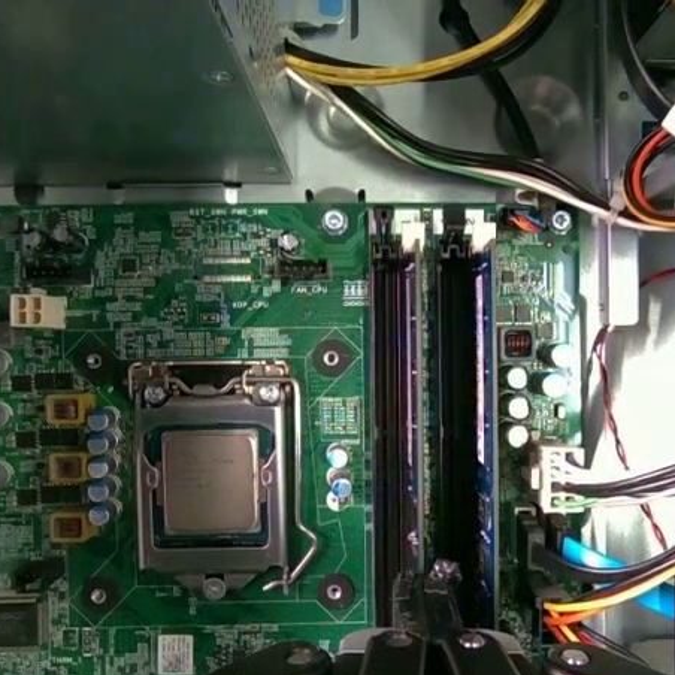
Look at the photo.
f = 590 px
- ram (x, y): (x=483, y=405)
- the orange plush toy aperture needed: Not in frame
